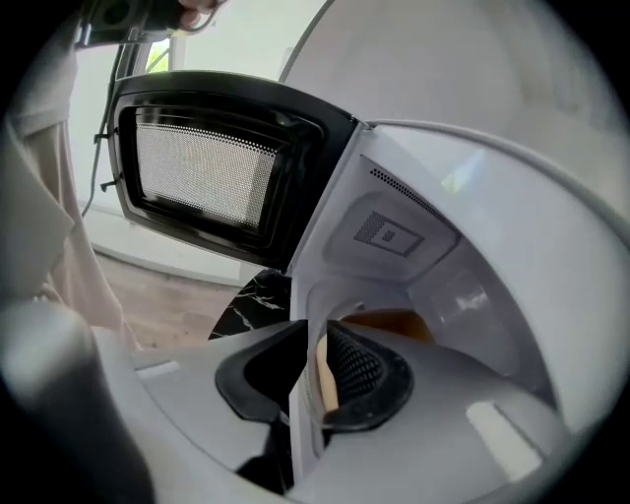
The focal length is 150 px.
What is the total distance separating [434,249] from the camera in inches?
9.02

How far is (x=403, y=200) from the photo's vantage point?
15.6cm

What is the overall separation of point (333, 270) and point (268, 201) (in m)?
0.139

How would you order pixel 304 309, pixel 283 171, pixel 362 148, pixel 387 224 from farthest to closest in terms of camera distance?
pixel 387 224, pixel 304 309, pixel 283 171, pixel 362 148

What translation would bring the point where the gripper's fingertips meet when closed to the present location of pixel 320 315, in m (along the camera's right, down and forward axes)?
(0.012, 0.035, 0.076)

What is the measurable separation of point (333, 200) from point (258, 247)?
126 mm

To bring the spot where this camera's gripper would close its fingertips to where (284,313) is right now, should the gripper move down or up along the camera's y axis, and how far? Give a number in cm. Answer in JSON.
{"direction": "down", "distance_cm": 4.7}

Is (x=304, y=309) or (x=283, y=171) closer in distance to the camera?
(x=283, y=171)

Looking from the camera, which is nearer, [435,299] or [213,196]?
[213,196]

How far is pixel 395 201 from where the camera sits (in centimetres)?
16.1

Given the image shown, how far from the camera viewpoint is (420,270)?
266 mm

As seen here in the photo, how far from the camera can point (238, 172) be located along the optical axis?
14.4 cm

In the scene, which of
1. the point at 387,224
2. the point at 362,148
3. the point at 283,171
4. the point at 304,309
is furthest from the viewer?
the point at 387,224

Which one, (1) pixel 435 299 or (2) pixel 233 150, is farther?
(1) pixel 435 299

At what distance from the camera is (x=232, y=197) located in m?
0.164

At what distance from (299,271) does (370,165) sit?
0.167 m

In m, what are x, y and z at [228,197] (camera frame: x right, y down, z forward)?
(-0.108, -0.062, 0.163)

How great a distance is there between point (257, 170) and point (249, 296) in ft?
0.569

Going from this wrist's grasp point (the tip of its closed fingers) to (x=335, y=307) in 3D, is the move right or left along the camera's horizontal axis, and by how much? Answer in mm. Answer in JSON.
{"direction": "right", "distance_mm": 33}

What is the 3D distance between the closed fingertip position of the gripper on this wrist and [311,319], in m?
0.076

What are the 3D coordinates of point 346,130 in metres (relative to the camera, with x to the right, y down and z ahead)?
(0.027, -0.107, 0.113)

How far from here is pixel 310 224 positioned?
182 millimetres

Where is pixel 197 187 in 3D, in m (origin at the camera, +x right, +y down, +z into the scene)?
(-0.147, -0.074, 0.147)

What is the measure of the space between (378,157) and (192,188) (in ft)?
0.682

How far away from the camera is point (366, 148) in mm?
108

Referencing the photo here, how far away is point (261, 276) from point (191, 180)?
17.3 cm

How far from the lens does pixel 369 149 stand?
4.16 inches
